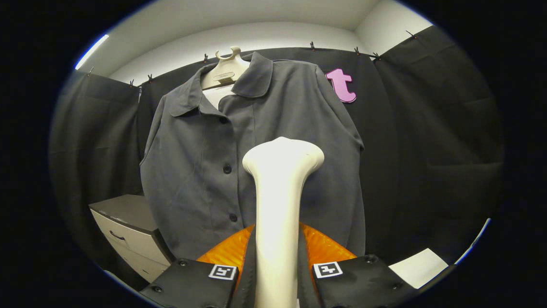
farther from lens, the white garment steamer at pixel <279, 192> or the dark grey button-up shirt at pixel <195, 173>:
The dark grey button-up shirt
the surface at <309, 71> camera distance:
0.28 m
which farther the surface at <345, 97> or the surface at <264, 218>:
The surface at <345, 97>
